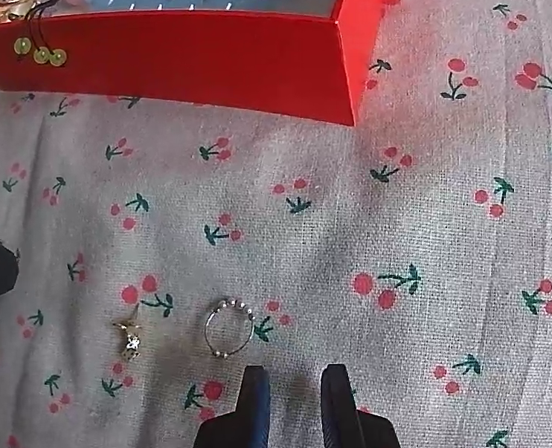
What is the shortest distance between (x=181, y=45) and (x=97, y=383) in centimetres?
11.6

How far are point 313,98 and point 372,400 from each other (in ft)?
0.304

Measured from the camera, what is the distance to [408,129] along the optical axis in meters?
0.142

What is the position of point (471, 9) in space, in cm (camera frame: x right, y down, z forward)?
(7.2, -8.3, 14.8)

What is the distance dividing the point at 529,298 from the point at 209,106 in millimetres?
126

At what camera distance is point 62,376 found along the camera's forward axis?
15.2cm

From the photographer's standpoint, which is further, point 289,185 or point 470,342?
point 289,185

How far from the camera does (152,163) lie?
6.35 inches

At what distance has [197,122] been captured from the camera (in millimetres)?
163

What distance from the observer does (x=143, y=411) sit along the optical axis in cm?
14.0

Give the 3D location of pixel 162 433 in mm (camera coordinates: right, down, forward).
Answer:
(-38, 68, 136)

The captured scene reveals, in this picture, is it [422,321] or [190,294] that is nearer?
[422,321]

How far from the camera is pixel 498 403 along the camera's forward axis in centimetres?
11.6

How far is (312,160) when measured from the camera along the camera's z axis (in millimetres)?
148

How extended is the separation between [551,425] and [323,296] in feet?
0.269

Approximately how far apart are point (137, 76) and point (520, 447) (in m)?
0.175

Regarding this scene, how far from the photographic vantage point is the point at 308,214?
0.463 feet

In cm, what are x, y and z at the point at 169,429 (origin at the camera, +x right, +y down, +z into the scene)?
(-3.5, 6.6, 13.6)

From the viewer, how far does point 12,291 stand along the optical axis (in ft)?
0.542

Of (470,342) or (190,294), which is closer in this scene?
(470,342)

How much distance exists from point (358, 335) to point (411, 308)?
1.7cm
